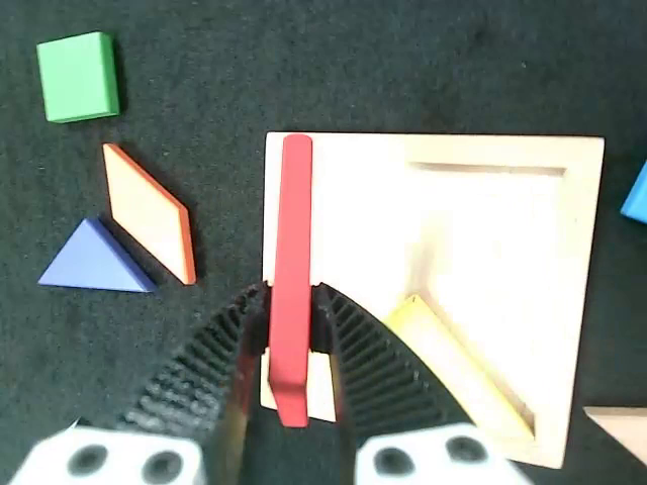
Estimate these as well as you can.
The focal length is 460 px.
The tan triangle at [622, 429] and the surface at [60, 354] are 26.5cm apart.
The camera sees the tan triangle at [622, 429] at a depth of 16.4cm.
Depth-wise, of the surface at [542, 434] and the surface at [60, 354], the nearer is the surface at [542, 434].
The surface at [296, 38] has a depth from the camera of 19.0cm.
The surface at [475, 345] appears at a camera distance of 17.8cm.
